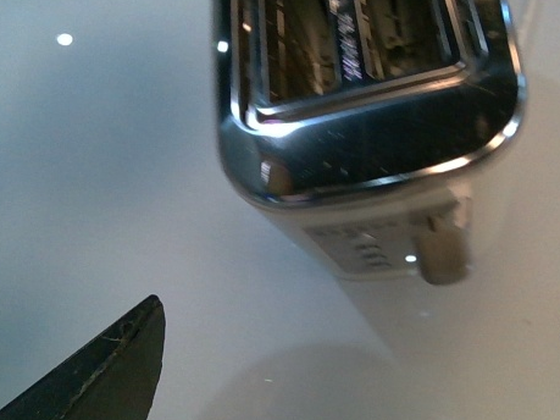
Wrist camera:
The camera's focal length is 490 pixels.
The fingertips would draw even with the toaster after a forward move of 0.154 m.
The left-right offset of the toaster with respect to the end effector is 0.014 m to the right.
